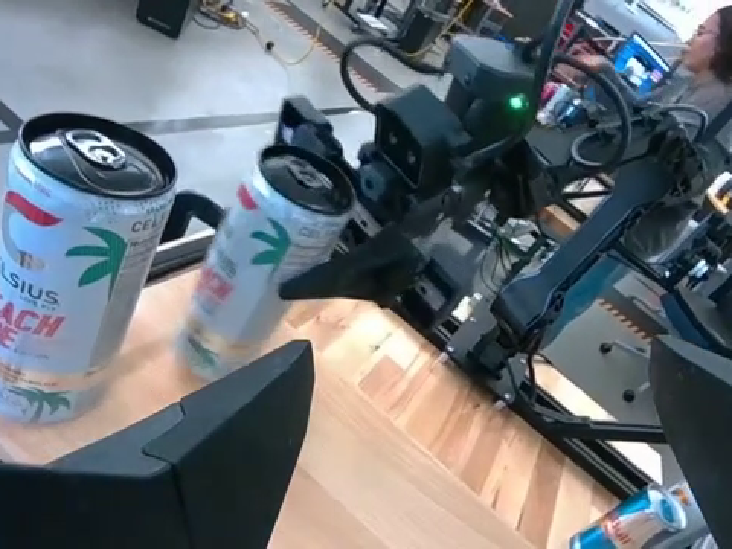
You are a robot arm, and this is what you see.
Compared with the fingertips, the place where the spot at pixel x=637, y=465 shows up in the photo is lower.
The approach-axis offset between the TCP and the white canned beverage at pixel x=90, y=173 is 9 centimeters.
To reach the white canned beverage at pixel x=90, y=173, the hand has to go left.
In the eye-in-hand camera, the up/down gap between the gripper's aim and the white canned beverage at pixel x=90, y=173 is 3 centimeters up.
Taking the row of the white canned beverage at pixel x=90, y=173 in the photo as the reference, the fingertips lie below it.
